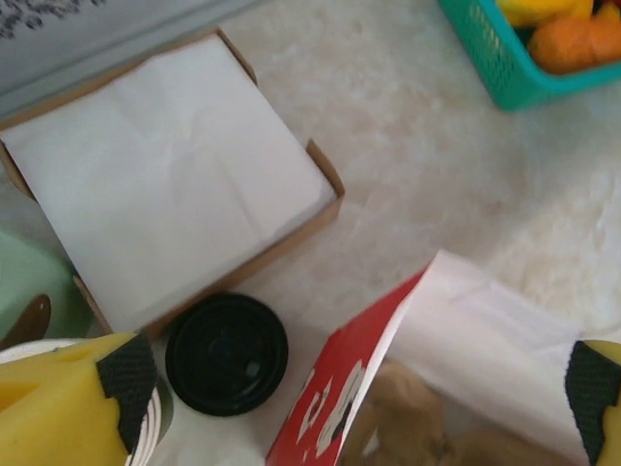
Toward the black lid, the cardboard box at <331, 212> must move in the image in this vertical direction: down.
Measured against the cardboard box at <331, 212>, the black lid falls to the left in the image.
